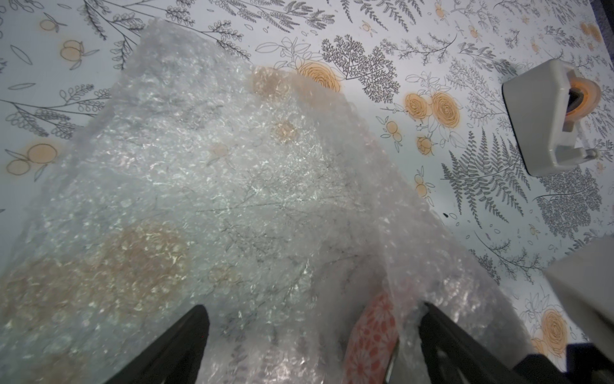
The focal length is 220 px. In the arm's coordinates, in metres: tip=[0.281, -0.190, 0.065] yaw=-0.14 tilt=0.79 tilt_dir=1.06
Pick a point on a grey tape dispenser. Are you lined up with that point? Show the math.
Grey tape dispenser: at (544, 116)
Going straight down, the gripper lands at: (284, 293)
Offset right in the picture ≈ 0.279 m
Offset up in the picture ≈ 0.160 m
Picture right, in the arm's axes = (cos(yaw), sin(yaw)) = (cos(-0.14), sin(-0.14)) = (0.990, -0.140)
Picture up, in the arm's axes = (-sin(yaw), cos(yaw)) = (0.140, 0.990)
Move = offset right * picture right + offset up * picture up = 0.279 * (0.990, -0.140) + 0.160 * (0.140, 0.990) = (0.299, 0.119) m
Target = tip + move = (0.281, -0.190) + (0.299, 0.119) = (0.580, -0.071) m
Length of the move = sqrt(0.299^2 + 0.119^2) = 0.322 m
Lined up (within 0.02 m)? 0.322 >= 0.02, so no
